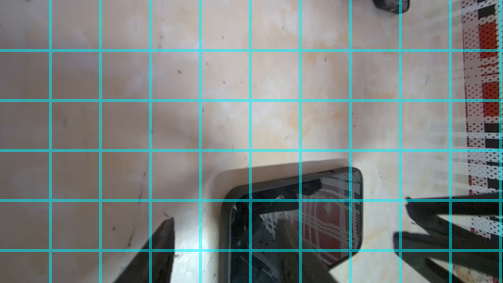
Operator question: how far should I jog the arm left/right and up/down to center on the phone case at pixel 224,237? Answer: right by 0.0 cm / down by 2.5 cm
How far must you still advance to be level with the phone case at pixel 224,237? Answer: approximately 1.5 cm
